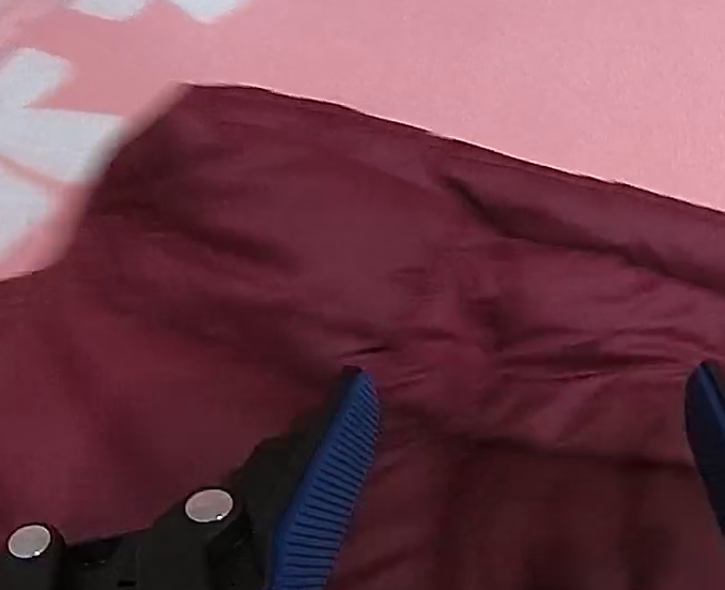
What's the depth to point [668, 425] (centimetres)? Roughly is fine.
12 cm, roughly.

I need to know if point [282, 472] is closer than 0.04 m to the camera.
No.

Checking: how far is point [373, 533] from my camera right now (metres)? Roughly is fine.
The depth is 0.12 m.

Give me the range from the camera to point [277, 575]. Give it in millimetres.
Close to 74 mm.

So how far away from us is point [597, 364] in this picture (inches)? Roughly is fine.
Close to 5 in.

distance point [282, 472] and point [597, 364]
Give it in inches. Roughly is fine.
I'd say 3 in.

